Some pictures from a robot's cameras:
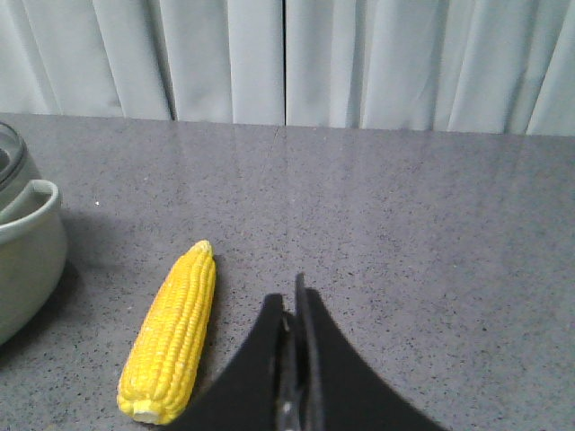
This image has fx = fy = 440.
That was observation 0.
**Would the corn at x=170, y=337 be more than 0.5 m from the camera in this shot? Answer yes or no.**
No

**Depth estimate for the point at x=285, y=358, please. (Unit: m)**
0.090 m or so.

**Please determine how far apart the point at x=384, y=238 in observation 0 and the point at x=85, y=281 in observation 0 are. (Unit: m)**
approx 0.314 m

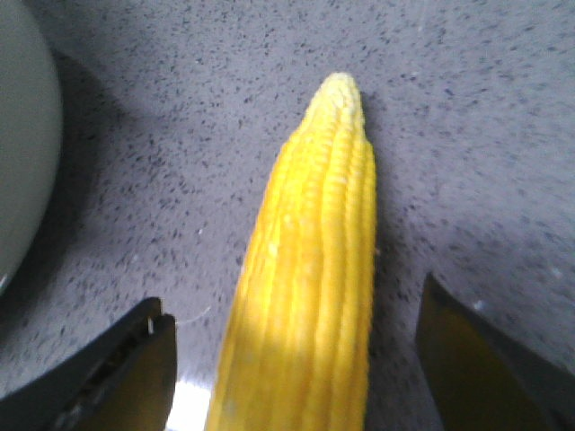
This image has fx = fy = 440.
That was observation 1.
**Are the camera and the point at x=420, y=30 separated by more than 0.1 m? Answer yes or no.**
Yes

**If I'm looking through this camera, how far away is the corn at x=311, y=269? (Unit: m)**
Depth: 0.145 m.

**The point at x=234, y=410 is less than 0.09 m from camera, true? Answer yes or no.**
No

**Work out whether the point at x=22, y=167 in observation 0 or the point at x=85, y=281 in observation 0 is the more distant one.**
Farther: the point at x=85, y=281 in observation 0

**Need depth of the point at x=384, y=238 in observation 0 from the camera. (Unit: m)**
0.492 m.

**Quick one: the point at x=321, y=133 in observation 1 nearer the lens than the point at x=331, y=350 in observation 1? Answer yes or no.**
No

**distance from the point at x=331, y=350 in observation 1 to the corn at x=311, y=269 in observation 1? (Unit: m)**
That's roughly 0.026 m.

